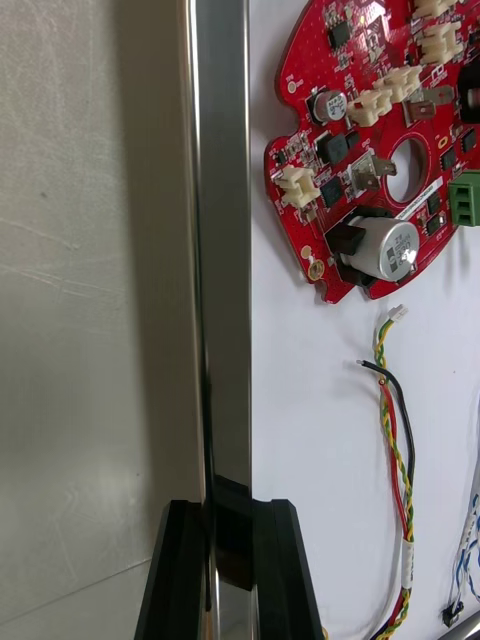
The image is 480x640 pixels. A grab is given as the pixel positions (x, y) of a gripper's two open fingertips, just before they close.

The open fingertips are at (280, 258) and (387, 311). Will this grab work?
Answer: No

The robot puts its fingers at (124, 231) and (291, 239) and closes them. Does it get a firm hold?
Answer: No

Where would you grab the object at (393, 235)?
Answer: [[347, 125], [371, 349]]

